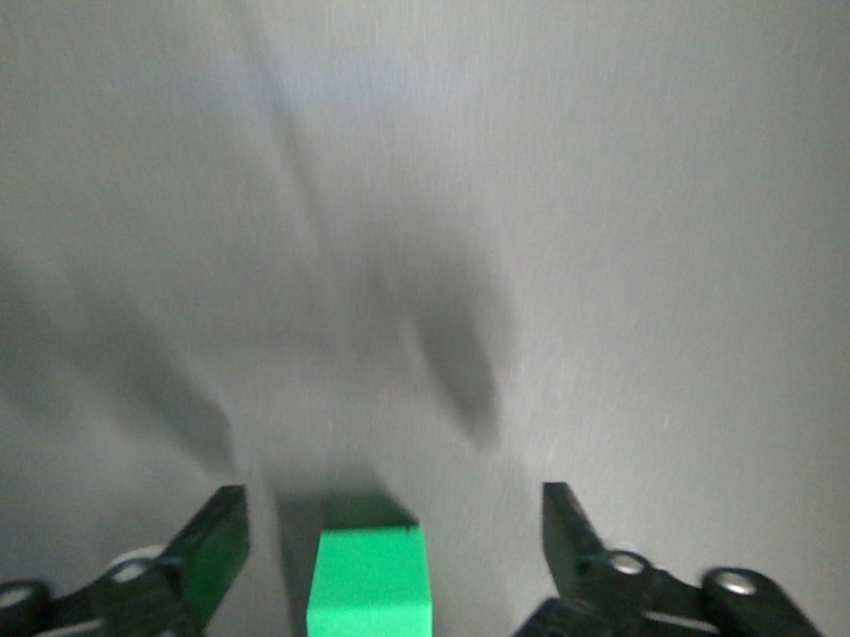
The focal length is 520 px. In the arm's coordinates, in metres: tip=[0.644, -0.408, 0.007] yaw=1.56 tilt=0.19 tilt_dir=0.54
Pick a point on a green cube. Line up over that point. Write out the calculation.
Green cube: pixel (368, 584)
Going straight down, the gripper lands at: (395, 503)
Offset right in the picture: about -0.010 m
Offset up in the picture: about -0.009 m
Picture right, in the arm's axes = (cos(yaw), sin(yaw)) = (cos(1.56), sin(1.56)) = (0.011, 1.000)
Picture up, in the arm's axes = (-sin(yaw), cos(yaw)) = (-1.000, 0.011)
Move = offset right * picture right + offset up * picture up = -0.010 * (0.011, 1.000) + (-0.009) * (-1.000, 0.011) = (0.009, -0.010) m
Target = tip + move = (0.644, -0.408) + (0.009, -0.010) = (0.653, -0.418) m
Length of the move = sqrt(0.009^2 + (-0.010)^2) = 0.013 m
Lined up before moving (within 0.02 m)? 0.013 < 0.02, so yes
